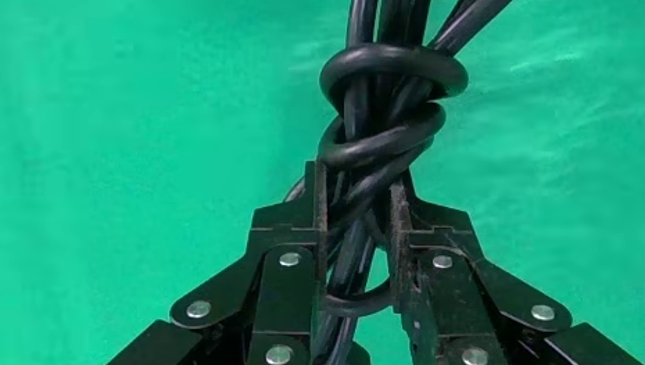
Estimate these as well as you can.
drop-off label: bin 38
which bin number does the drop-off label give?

bin 38

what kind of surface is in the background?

a plain bright green surface

Please identify which of the spot at pixel 415,72 and the spot at pixel 115,261 is nearest the camera.

spot at pixel 415,72

Looking at this photo, what's the depth of the green cloth located at 11,92? Report lengths in m. Number only.

0.296

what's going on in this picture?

a black two-fingered gripper is closed around a bundle of twisted black cable above a bright green surface.

Which is closest to the camera between the spot at pixel 382,97 and the spot at pixel 500,57?

spot at pixel 382,97

